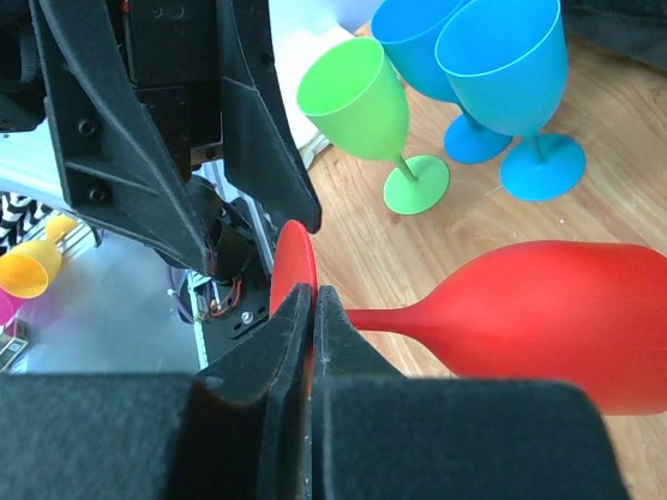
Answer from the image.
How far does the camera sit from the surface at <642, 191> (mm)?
375
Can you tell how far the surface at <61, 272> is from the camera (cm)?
81.7
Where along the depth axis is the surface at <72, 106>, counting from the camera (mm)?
176
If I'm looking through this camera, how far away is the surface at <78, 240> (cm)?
83.5
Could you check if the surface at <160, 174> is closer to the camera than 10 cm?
no
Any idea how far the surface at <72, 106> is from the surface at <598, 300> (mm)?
216
